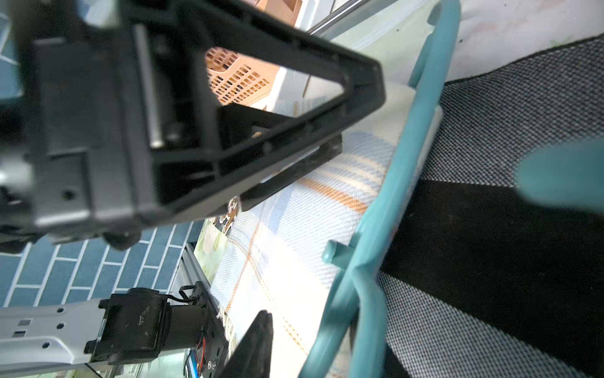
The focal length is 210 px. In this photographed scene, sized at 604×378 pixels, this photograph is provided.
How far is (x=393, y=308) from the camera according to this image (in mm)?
153

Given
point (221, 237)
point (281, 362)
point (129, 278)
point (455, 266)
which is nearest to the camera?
point (455, 266)

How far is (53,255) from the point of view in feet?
1.546

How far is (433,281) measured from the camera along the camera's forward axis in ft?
0.457

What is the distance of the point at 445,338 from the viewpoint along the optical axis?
12.8 centimetres

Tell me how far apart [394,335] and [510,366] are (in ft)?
0.195

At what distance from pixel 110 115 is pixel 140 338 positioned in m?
0.350

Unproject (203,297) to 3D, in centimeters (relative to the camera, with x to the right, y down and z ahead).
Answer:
(-19.0, 17.7, 39.5)

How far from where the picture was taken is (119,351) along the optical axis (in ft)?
0.899

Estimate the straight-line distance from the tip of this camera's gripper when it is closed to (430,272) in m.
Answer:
0.096

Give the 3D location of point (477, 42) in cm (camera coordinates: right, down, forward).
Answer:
(13.6, -11.3, 16.7)

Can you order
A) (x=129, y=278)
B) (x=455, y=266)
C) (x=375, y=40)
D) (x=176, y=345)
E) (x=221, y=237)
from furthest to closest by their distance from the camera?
(x=129, y=278) → (x=221, y=237) → (x=176, y=345) → (x=375, y=40) → (x=455, y=266)

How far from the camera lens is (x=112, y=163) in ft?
0.191

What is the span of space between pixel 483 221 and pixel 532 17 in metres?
0.138

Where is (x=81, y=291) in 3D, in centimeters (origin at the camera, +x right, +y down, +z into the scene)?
(-53.9, 21.3, 50.8)

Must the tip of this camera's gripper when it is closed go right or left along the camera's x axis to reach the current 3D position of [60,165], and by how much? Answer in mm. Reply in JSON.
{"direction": "left", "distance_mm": 66}

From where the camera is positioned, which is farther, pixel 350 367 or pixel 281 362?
pixel 281 362

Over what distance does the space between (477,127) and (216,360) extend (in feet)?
1.312

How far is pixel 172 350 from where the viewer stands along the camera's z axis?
335 mm

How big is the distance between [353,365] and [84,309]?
0.368 m

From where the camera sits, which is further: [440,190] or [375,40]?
[375,40]

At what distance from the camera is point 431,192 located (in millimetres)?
154

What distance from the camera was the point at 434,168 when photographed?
158mm

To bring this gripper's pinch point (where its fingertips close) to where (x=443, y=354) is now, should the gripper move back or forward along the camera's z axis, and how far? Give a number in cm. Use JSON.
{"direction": "forward", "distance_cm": 3.2}

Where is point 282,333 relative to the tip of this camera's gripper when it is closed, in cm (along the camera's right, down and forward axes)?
(-1.8, 4.9, 7.0)

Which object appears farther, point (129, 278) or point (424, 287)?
point (129, 278)
